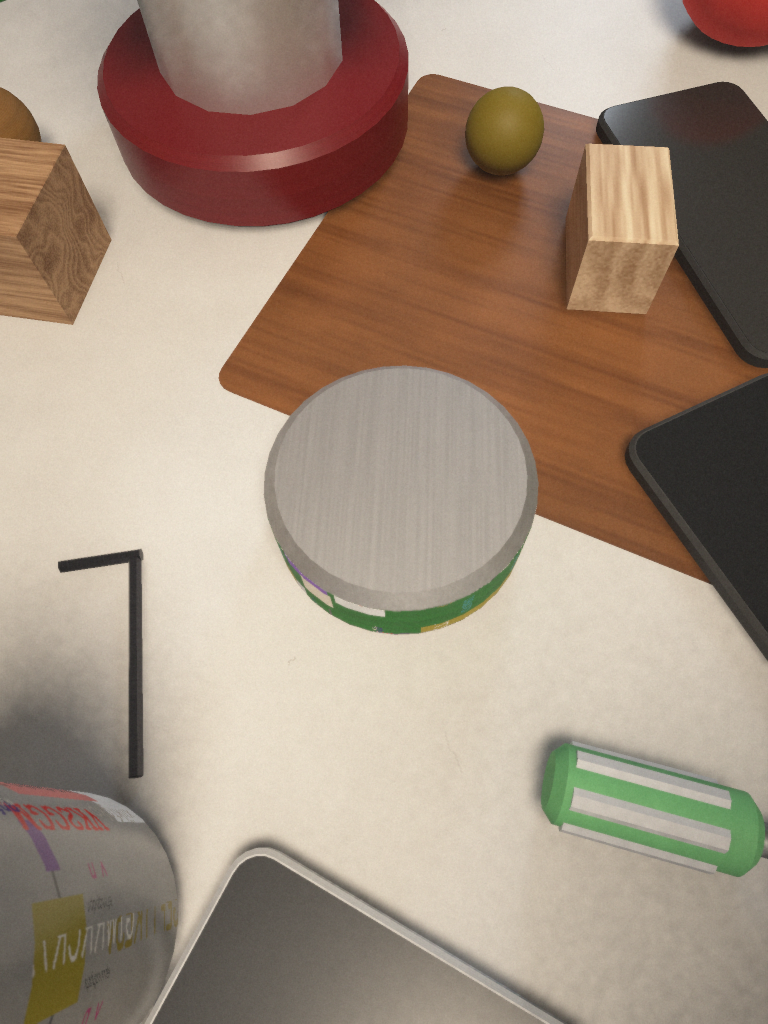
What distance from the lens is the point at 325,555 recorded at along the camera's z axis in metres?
0.202

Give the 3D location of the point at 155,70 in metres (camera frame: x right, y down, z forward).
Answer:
(-0.097, -0.187, 0.295)

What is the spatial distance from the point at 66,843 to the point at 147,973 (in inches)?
1.99

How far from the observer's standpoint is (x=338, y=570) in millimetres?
200

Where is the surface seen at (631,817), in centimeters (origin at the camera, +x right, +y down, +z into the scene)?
(6.5, 8.0, 18.2)

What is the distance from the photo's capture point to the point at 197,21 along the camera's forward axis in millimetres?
251

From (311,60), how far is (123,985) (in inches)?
12.17

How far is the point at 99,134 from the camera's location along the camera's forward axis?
0.332 metres

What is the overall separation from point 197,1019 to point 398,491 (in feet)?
0.489

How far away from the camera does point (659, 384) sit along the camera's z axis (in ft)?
0.871

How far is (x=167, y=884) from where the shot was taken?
0.187 meters

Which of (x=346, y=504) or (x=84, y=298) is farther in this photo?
(x=84, y=298)

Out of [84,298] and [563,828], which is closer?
[563,828]

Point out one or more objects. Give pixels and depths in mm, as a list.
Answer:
- ball [504,130]: 286 mm
- can [401,498]: 209 mm

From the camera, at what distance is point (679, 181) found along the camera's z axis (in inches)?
11.75

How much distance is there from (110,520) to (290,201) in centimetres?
15.1

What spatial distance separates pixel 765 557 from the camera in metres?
0.227
